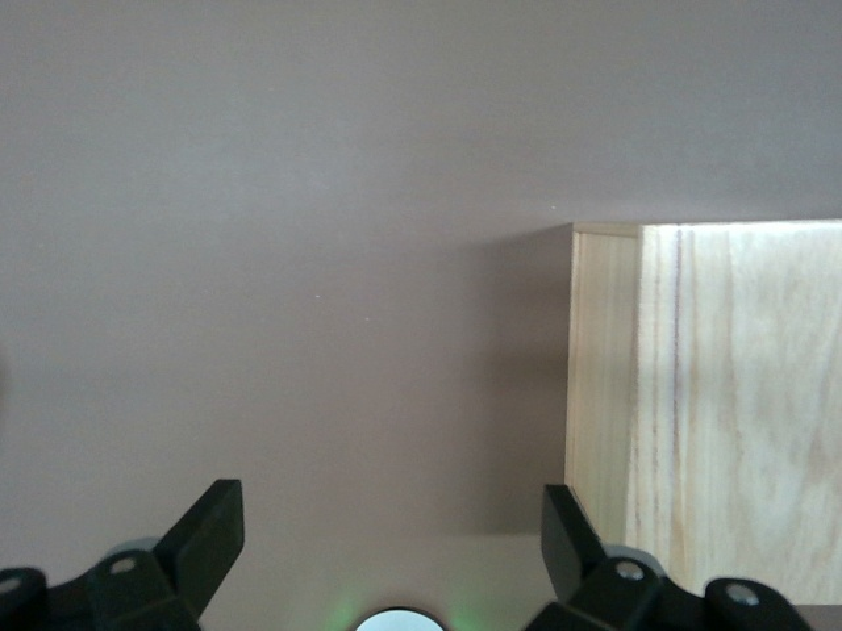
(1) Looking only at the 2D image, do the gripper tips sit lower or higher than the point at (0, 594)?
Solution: The gripper tips are higher in the 2D image.
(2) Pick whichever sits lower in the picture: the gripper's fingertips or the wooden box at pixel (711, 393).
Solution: In the picture, the gripper's fingertips appear lower than the wooden box at pixel (711, 393).
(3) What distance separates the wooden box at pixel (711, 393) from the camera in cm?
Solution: Estimated at 41.7 cm.
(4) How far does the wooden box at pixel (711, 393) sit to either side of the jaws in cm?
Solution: Just about 24.5 cm right.
